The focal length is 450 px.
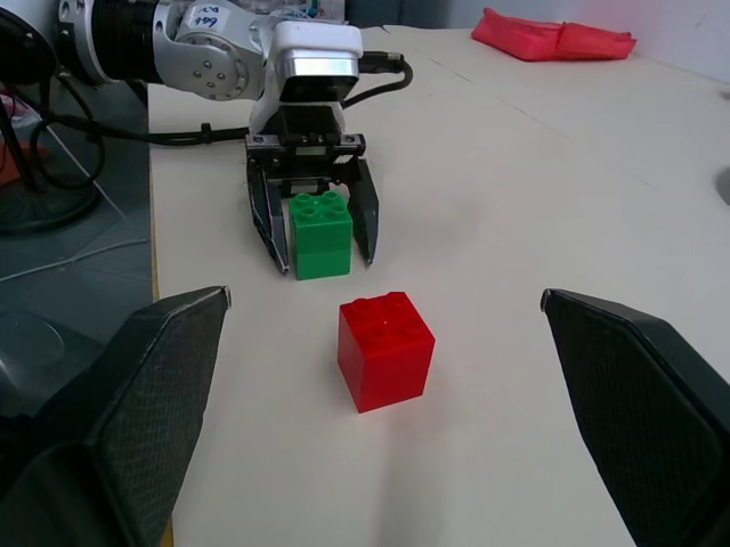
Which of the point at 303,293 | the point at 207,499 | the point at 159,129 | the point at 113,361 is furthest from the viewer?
the point at 159,129

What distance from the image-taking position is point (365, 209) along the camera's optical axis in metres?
0.28

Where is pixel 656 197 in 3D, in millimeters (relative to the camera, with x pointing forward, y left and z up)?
(356, -237, 58)

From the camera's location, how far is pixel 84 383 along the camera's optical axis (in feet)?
0.20

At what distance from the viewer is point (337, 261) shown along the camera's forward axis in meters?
0.26

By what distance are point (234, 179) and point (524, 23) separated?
1.975 feet

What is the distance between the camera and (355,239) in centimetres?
28.8

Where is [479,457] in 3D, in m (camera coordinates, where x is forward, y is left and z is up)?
(0.177, -0.047, -0.074)

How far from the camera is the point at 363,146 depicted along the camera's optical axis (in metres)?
0.29

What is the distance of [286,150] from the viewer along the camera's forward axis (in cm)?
27.5

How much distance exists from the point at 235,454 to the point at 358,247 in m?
0.15

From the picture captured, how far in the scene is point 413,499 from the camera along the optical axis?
0.16 meters

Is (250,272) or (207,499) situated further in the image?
(250,272)

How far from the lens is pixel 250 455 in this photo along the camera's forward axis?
0.17 m

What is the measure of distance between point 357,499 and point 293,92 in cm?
21.0

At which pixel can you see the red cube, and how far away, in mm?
(387, 350), 175 mm

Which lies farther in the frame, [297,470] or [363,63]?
[363,63]

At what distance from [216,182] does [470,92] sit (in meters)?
0.36
